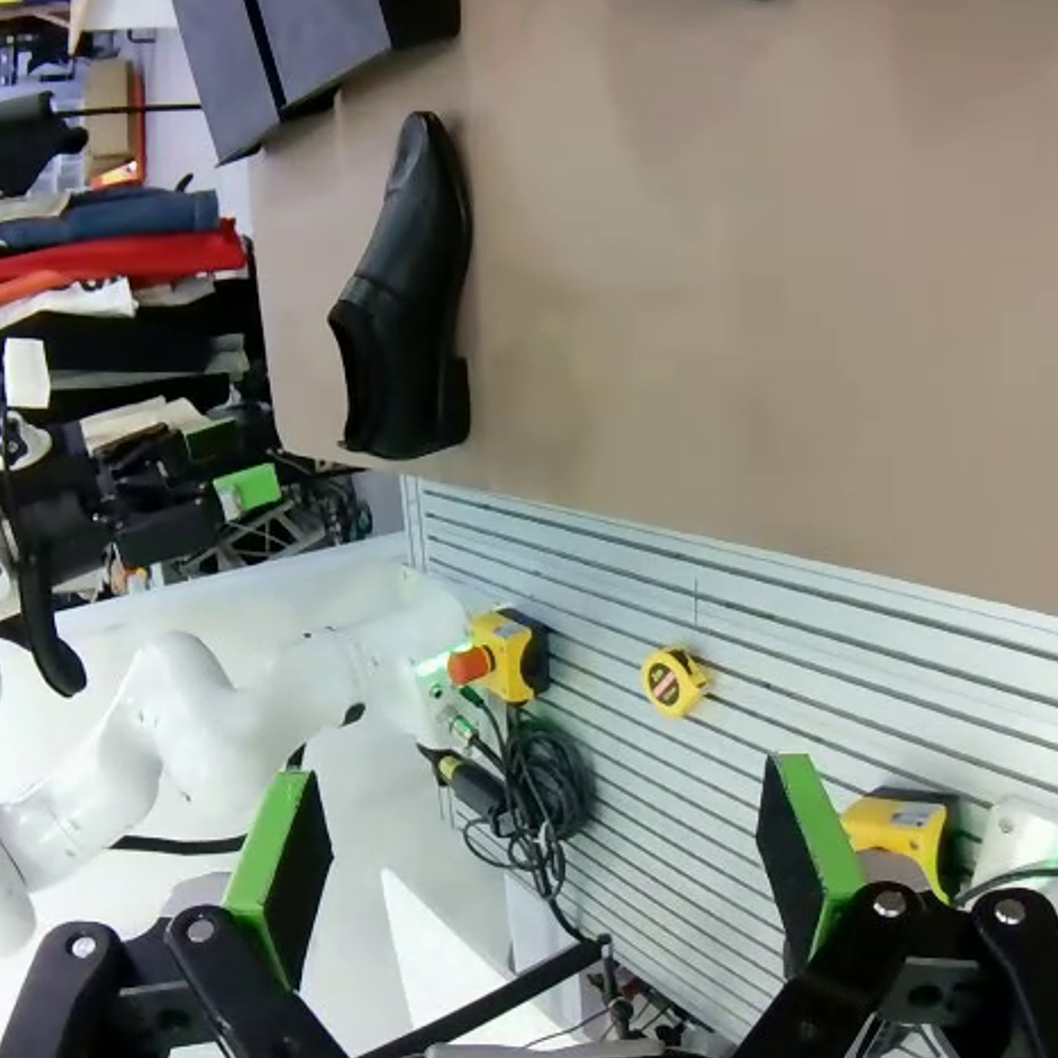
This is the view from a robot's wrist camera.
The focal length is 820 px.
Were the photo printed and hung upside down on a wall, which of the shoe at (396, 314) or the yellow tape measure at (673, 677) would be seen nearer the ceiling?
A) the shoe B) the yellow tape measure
B) the yellow tape measure
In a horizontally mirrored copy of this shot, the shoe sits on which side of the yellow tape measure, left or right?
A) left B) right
B) right
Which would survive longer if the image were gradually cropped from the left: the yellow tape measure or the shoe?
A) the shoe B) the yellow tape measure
B) the yellow tape measure
